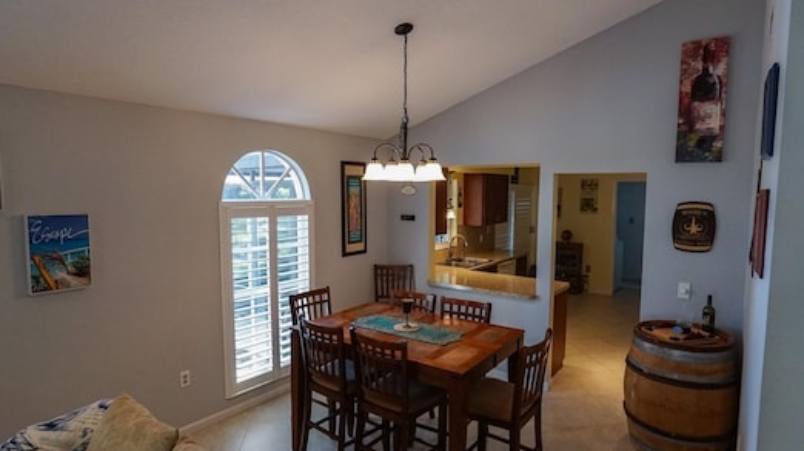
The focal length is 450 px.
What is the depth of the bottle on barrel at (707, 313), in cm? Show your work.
Opposite edges: (709, 293), (709, 332)
Actual span ≈ 29.1 cm
Apparent span = 332 - 293 = 39 px
Distance = focal length * actual span / apparent span = 450 * 29.1 / 39 = 335.8 cm
